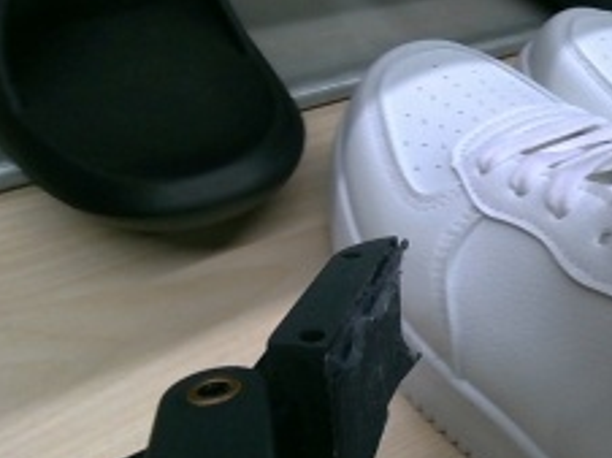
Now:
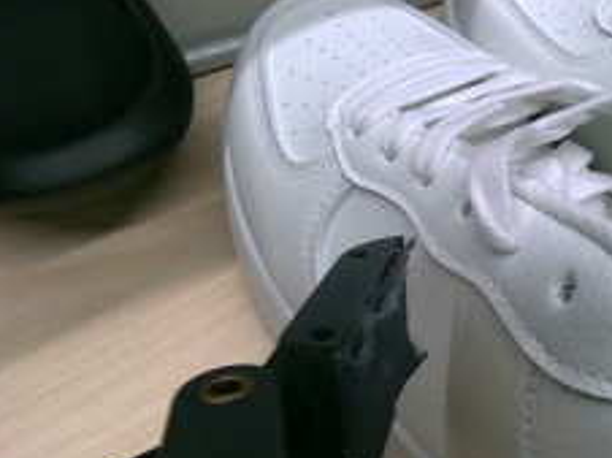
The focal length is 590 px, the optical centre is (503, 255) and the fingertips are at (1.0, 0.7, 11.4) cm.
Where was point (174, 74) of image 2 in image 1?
[289, 112]
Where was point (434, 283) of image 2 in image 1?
[569, 299]
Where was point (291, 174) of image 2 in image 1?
[417, 205]
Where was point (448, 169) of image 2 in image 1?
[580, 204]
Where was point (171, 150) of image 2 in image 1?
[287, 178]
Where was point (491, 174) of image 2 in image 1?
out of view
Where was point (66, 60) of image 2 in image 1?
[197, 97]
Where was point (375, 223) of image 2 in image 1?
[505, 249]
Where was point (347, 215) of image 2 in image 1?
[477, 242]
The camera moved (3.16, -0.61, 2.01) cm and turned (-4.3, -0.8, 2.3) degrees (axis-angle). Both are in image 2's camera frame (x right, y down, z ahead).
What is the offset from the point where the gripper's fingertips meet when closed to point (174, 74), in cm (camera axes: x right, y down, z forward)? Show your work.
In image 1: (289, 112)
Lens distortion: small
Without the rotation = (289, 112) rotated by (4.3, 0.8, -2.3) degrees = (287, 74)
Shift in x = 287 - 174 = 113 px
Pixels from centre = 287 - 503 = -216 px
Depth = (focal length · move right - pixels from centre · move ahead) / shift = (590 · 3.16 - (-216) · 2.01) / 113 = (1864.4 - (-434.16)) / 113 = 2298.56 / 113 = 20.3 cm
Right of the camera = (x - centre x) · depth / focal length = (174 - 503) · 20.3 / 590 = -11.3 cm
Down from the camera = (y - centre y) · depth / focal length = (74 - 255) · 20.3 / 590 = -6.2 cm
From the fingertips = (right, down, depth) - fingertips = (-11.3, -6.2, 20.3) - (1.0, 0.7, 11.4) = (-12.3, -6.9, 8.9) cm
Would the fingertips close on that exact spot? no
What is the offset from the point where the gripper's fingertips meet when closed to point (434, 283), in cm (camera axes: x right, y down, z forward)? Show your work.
In image 1: (569, 299)
Lens distortion: small
Without the rotation = (569, 299) rotated by (4.3, 0.8, -2.3) degrees = (578, 252)
Shift in x = 578 - 434 = 144 px
Pixels from centre = 578 - 503 = 75 px
Depth = (focal length · move right - pixels from centre · move ahead) / shift = (590 · 3.16 - 75 · 2.01) / 144 = (1864.4 - 150.75) / 144 = 1713.65 / 144 = 11.9 cm
Right of the camera = (x - centre x) · depth / focal length = (434 - 503) · 11.9 / 590 = -1.4 cm
Down from the camera = (y - centre y) · depth / focal length = (283 - 255) · 11.9 / 590 = 0.6 cm
From the fingertips = (right, down, depth) - fingertips = (-1.4, 0.6, 11.9) - (1.0, 0.7, 11.4) = (-2.4, -0.1, 0.5) cm
Would the fingertips close on that exact spot? maybe
